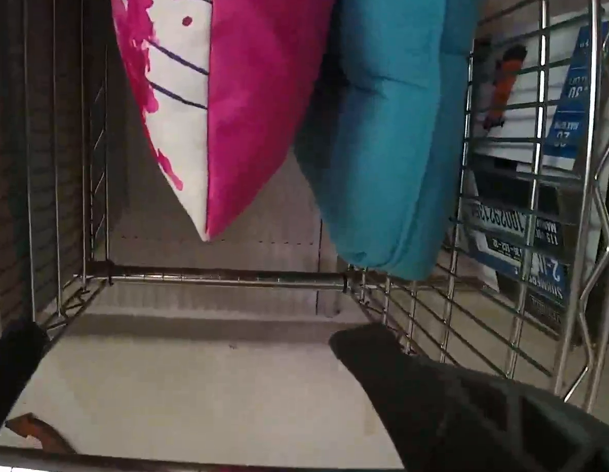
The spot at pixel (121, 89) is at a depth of 67.7 centimeters.
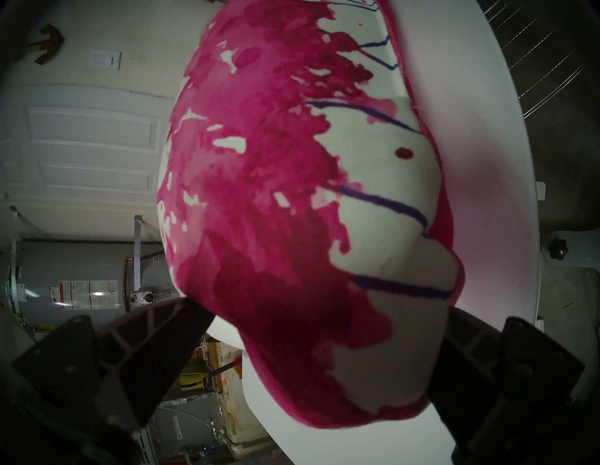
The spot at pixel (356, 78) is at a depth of 7.3 centimeters.
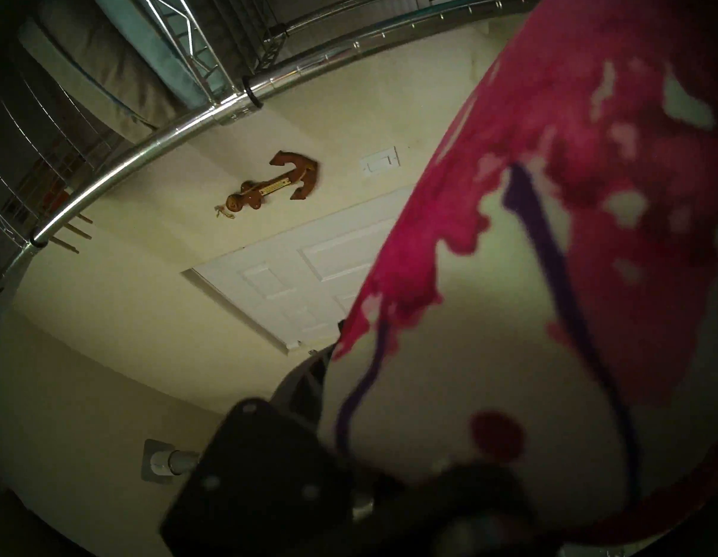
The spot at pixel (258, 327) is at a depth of 149.8 centimeters.
